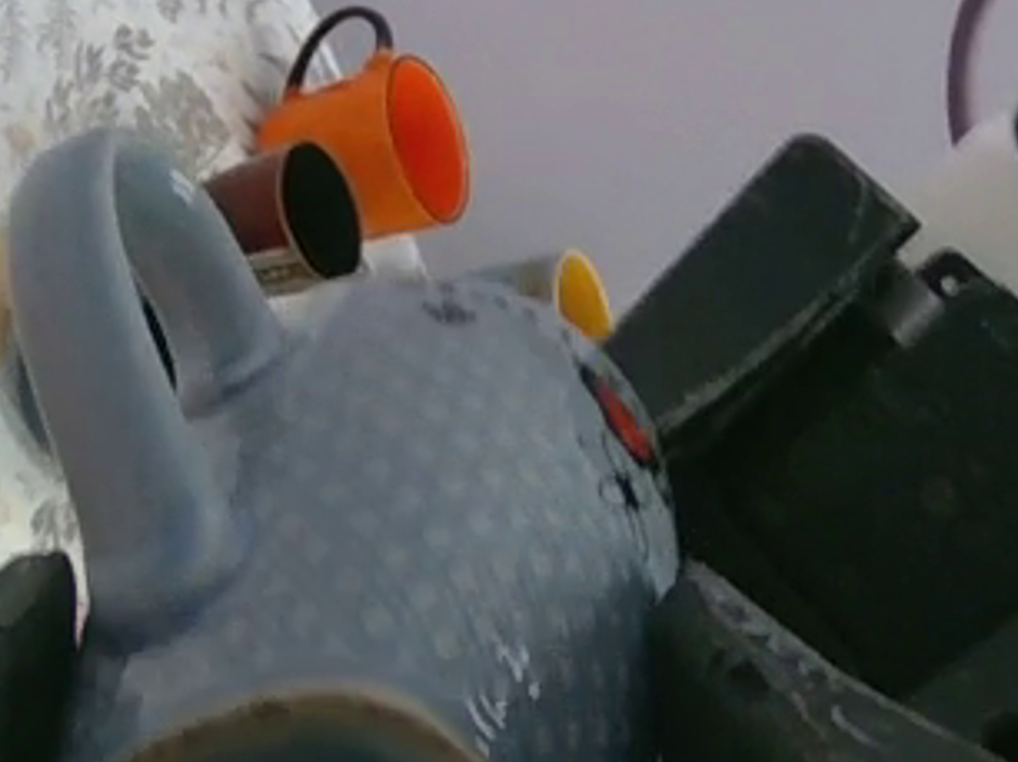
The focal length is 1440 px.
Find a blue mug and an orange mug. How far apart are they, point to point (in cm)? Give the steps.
Blue mug: at (374, 504), depth: about 12.4 cm
Orange mug: at (374, 114), depth: about 71.7 cm
Gap across the image: about 15.4 cm
Depth gap = 71.7 - 12.4 = 59.3 cm
Distance = sqrt(gap across the image^2 + depth gap^2) = sqrt(15.4^2 + 59.3^2) = 61.3 cm
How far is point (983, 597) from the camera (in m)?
0.193
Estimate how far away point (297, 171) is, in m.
0.656
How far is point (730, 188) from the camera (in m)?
0.901
